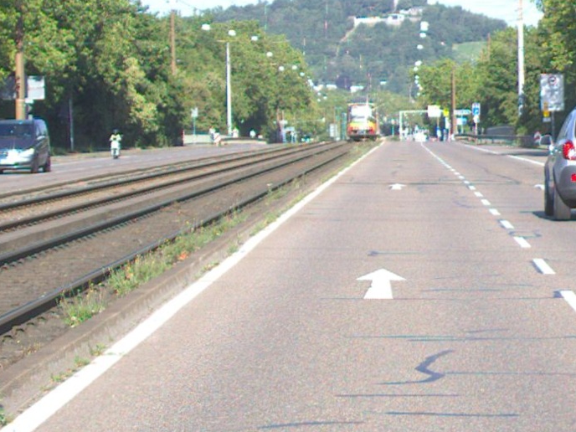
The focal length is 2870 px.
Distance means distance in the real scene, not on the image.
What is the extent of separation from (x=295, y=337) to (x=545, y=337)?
5.70 feet

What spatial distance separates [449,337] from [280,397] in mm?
4256

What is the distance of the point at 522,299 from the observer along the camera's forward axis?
24.5m

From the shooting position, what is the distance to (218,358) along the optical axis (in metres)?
18.2

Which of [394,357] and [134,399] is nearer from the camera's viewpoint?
[134,399]

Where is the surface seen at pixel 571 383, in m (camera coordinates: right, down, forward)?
(1.64, 0.97, 16.59)

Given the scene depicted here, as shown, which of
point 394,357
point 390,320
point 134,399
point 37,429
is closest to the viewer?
point 37,429

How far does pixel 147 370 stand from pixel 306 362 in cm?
112

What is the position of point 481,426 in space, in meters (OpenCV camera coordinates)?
(0.97, 1.04, 14.29)

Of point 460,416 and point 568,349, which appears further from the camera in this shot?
point 568,349

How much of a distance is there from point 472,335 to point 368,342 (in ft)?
3.67

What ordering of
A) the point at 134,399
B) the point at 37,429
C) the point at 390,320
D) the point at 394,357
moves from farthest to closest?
the point at 390,320 > the point at 394,357 > the point at 134,399 > the point at 37,429

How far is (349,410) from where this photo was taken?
15056 millimetres

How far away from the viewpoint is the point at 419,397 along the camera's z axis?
1575cm

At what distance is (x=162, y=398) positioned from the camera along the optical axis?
617 inches

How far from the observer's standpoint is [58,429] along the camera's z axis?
14243 mm

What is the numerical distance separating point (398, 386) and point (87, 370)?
206 centimetres

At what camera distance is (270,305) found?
23.5 m

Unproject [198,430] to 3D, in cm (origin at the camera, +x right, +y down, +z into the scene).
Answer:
(-44, 105, 1416)

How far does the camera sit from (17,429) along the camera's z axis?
1414 centimetres

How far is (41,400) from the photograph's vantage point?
15296 mm

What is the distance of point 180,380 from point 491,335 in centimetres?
398

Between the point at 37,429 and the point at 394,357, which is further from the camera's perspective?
the point at 394,357
